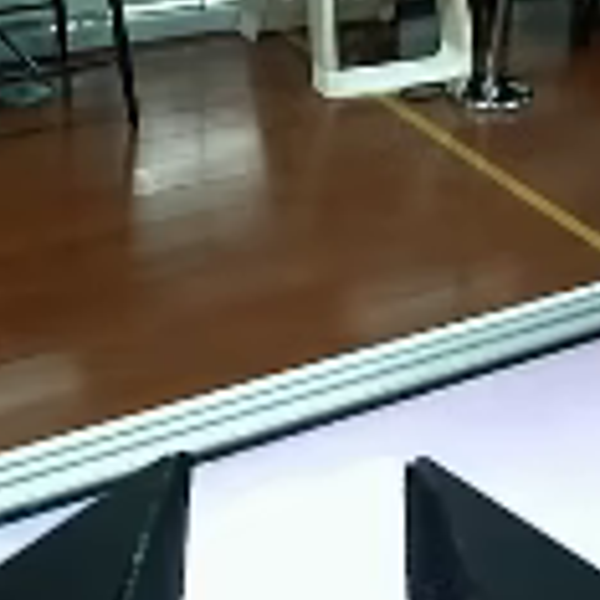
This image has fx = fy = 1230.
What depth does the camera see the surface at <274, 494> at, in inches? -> The surface at <274, 494> sits about 35.0 in away.
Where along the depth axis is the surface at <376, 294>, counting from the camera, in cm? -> 267.5 cm, roughly.
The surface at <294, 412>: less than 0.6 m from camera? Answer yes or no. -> no
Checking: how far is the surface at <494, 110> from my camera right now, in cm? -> 363.2 cm.
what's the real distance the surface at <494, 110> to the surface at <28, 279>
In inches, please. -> Just about 63.1 in.
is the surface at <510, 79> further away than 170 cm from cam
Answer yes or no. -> yes
